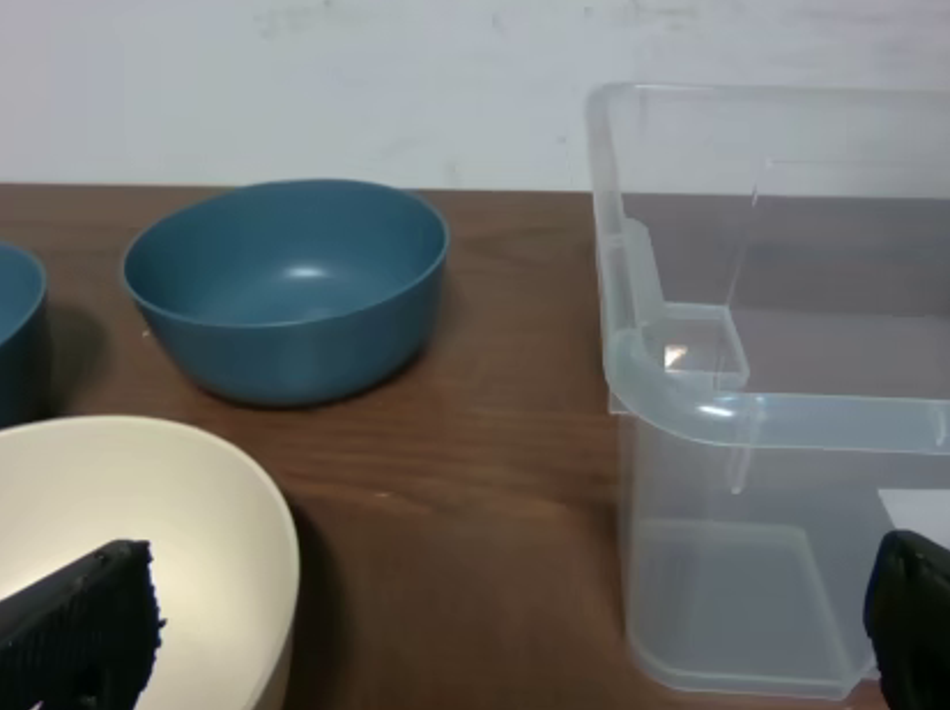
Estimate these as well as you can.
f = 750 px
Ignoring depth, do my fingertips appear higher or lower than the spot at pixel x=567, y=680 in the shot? Higher.
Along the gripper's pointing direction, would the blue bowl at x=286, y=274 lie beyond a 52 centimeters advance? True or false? False.
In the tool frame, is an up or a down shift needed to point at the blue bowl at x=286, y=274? Down.
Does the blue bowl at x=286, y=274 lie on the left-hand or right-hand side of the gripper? Left!
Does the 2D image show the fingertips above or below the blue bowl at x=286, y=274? Below.
